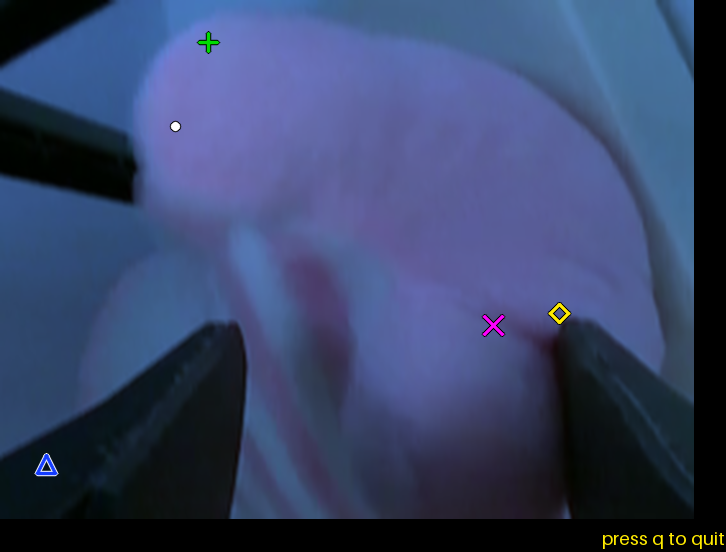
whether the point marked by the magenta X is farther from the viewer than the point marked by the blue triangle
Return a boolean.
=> True
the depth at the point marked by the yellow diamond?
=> 145 millimetres.
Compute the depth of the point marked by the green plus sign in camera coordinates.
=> 152 millimetres.
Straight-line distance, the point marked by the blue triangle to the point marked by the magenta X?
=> 68 millimetres.
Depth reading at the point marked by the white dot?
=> 150 millimetres.
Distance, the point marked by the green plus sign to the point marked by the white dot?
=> 14 millimetres.
